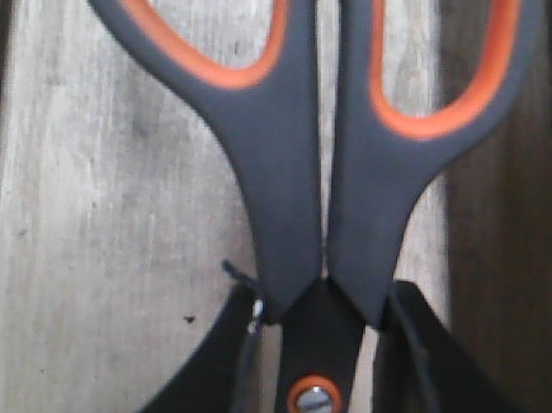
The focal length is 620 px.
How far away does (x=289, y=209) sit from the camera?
10.0 centimetres

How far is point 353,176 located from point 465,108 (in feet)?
0.066

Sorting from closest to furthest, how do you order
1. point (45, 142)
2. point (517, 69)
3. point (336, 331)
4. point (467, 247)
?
point (517, 69), point (336, 331), point (45, 142), point (467, 247)

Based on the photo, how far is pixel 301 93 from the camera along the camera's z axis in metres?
0.093

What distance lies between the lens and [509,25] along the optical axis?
0.289 ft

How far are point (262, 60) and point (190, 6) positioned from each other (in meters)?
0.106

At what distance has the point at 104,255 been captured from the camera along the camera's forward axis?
17.0 cm

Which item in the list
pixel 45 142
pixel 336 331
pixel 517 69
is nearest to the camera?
pixel 517 69

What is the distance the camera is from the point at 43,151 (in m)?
0.169

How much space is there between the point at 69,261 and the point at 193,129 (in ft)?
0.160

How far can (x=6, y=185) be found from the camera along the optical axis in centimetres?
16.6

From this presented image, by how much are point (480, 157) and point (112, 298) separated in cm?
11.5

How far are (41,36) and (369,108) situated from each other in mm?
116

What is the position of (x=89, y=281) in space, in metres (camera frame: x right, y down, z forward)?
(-0.048, 0.019, 0.169)

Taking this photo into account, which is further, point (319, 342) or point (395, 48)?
point (395, 48)

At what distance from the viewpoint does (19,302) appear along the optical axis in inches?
6.45

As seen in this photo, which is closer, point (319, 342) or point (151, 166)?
point (319, 342)

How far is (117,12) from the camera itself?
0.282 feet

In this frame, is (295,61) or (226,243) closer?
(295,61)

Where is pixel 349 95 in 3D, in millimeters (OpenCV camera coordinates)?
(11, -17, 93)

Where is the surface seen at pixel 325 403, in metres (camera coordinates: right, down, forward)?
(0.009, 0.035, 0.115)

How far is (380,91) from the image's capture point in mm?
93
